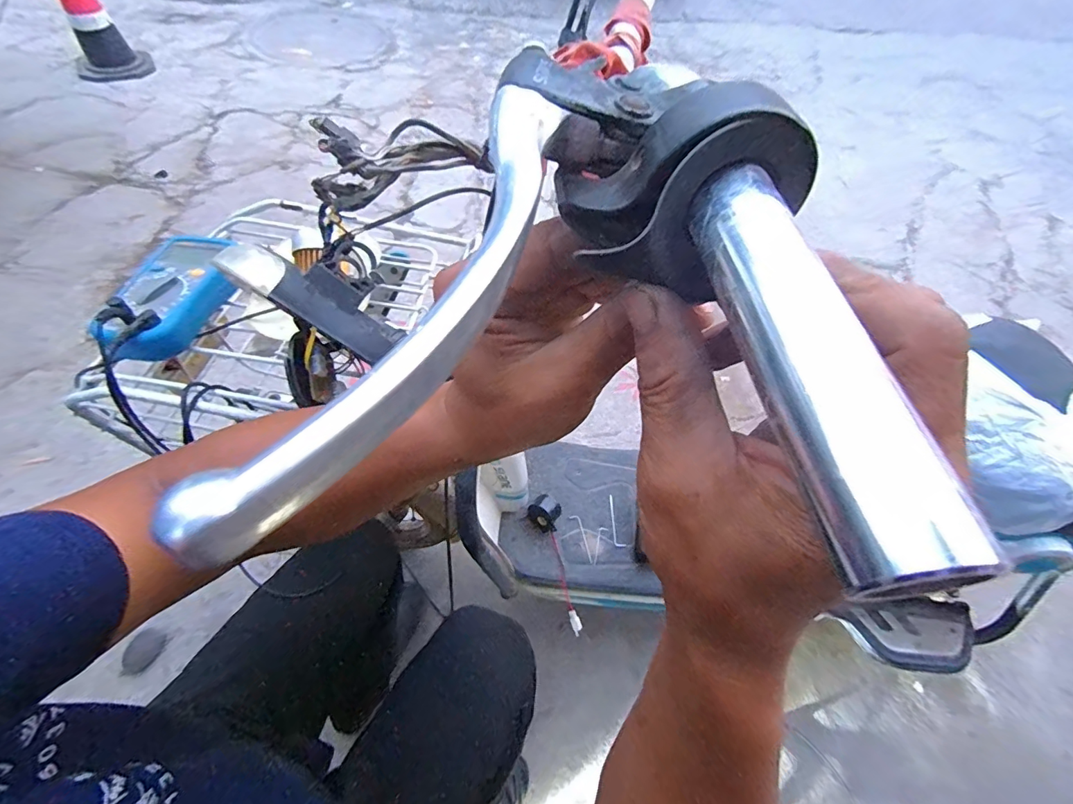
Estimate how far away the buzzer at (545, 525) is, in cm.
76.5
